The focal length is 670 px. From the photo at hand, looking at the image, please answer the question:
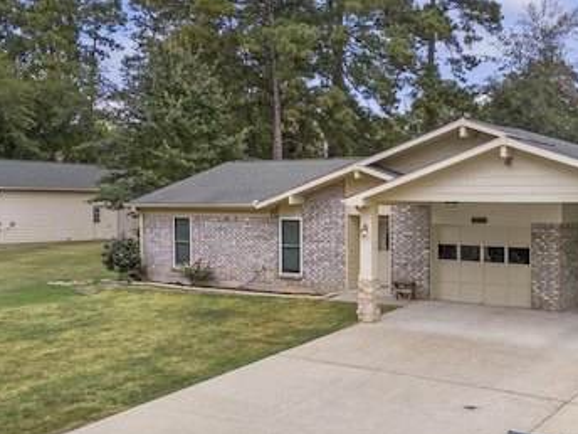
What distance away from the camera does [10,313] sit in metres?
15.6

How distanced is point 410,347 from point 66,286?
39.8ft

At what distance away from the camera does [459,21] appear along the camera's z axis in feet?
124

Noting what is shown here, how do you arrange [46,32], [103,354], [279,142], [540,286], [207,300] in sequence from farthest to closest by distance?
[46,32] > [279,142] > [207,300] > [540,286] > [103,354]

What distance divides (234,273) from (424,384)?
10.1 metres

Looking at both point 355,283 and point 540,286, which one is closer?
point 540,286

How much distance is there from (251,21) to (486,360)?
28914mm

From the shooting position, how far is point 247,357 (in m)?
10.7

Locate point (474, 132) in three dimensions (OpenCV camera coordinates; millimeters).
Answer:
(3910, -1785, 13911)

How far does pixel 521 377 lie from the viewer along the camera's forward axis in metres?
8.94

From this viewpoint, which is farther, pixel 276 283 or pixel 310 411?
pixel 276 283

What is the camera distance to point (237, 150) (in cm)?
2861

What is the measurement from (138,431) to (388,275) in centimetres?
1007

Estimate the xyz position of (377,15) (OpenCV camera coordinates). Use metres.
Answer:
(4.88, -10.99, 36.98)

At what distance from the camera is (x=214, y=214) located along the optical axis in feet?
60.7

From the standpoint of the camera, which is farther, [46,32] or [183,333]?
[46,32]

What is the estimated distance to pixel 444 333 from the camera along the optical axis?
11692 mm

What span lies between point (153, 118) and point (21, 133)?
18.9 metres

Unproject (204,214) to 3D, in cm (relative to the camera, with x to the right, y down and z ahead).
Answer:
(-231, -6, 1868)

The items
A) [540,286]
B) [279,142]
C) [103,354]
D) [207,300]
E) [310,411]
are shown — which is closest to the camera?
[310,411]

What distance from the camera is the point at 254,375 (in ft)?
31.5

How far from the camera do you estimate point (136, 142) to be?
26.8 meters

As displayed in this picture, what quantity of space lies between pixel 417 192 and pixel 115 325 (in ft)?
21.7
